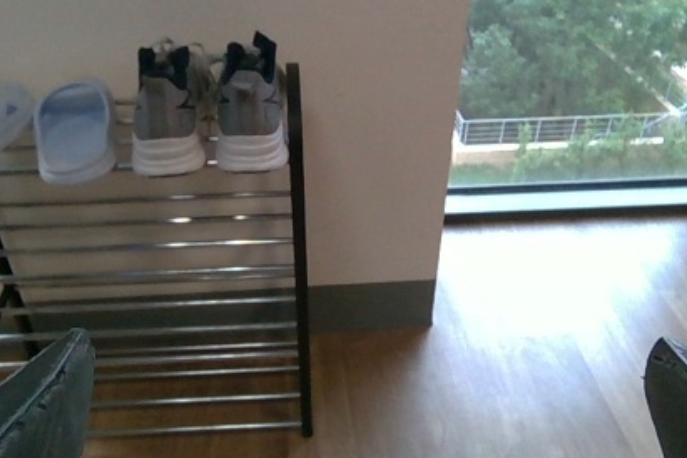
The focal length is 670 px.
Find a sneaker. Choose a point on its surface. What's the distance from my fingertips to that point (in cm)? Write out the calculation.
Where the fingertips would meet: pixel (368, 354), depth ≈ 10.0 cm
Sneaker: pixel (251, 146), depth ≈ 73.4 cm
Ahead = object depth - fingertip depth = 73.4 - 10.0 = 63.4 cm
Right of the fingertips ≈ -7.9 cm
Down from the fingertips ≈ -8.7 cm
Total distance = sqrt(ahead^2 + right^2 + down^2) = sqrt(63.4^2 + (-7.9)^2 + (-8.7)^2) = 64.5 cm
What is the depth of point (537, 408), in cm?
103.1
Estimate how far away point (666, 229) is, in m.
1.42
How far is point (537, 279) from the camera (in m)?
1.27
